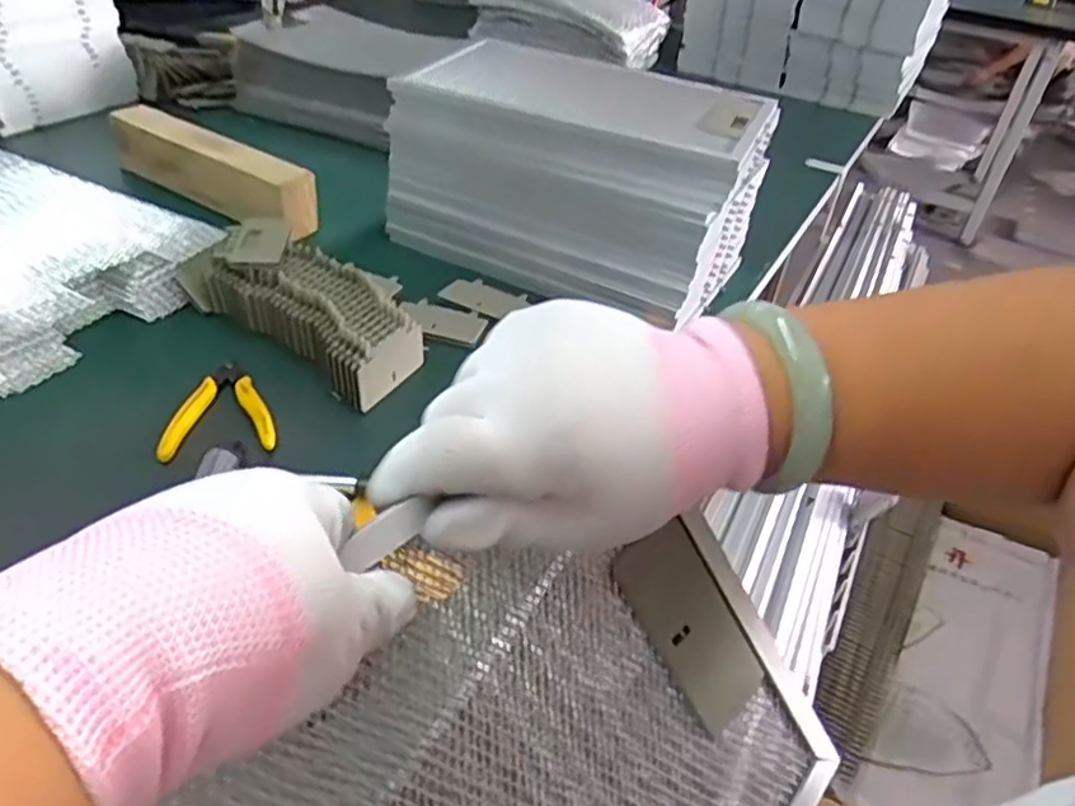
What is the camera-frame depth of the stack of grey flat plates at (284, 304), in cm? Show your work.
Opposite edges: (212, 246), (412, 374)
True size across the line of sight ≈ 20.5 cm
Apparent size = sqrt((412 - 212)^2 + (374 - 246)^2) = 237 px
Focal length ≈ 780 px
Distance = focal length * true size / apparent size = 780 * 20.5 / 237 = 67.5 cm
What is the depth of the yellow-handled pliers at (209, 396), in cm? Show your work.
Opposite edges: (156, 443), (278, 443)
True size across the line of sight ≈ 9.2 cm
Apparent size = 278 - 156 = 122 px
Distance = focal length * true size / apparent size = 780 * 9.2 / 122 = 58.8 cm
